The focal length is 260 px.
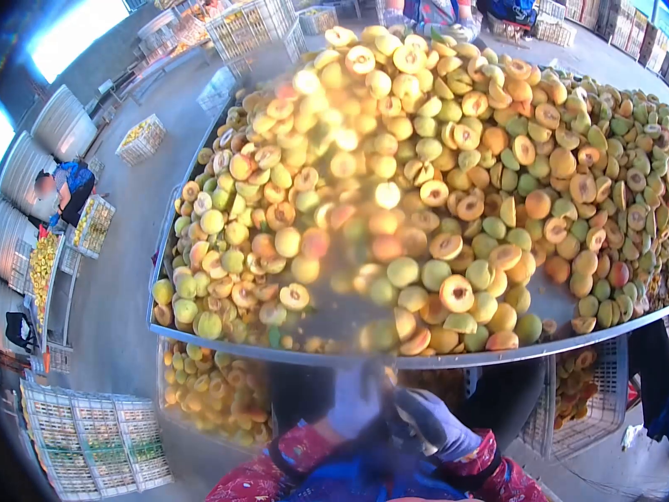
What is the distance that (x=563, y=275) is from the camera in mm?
389

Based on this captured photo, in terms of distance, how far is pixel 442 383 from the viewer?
558 mm

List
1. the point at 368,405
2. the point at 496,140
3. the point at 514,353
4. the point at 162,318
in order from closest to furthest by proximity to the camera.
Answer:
the point at 368,405
the point at 514,353
the point at 496,140
the point at 162,318

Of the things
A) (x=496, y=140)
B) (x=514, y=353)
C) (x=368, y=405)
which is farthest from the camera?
(x=496, y=140)

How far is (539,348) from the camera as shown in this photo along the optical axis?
33.5 cm

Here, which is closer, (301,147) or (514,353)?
(514,353)

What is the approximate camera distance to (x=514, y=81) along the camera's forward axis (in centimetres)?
35.6

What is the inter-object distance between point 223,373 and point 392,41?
3.069ft

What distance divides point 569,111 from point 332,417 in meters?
0.784

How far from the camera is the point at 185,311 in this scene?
0.516 metres

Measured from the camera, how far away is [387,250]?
48.5cm

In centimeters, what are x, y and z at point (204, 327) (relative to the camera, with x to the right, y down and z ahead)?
(-28.4, 16.2, 48.8)

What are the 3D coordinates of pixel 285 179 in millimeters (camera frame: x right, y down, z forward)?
(-116, -164, 573)

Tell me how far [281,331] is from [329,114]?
480 millimetres

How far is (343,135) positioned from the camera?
0.541 meters

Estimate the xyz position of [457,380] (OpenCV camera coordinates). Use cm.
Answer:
(31.2, 33.9, 55.2)

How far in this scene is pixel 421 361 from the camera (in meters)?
0.387

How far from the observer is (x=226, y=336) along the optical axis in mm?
541

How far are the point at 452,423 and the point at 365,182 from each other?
48.9 cm

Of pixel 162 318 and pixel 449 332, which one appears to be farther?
pixel 162 318

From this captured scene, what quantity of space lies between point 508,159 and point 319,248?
47.4 centimetres

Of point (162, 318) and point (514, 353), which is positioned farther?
point (162, 318)

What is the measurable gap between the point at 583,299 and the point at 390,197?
521mm
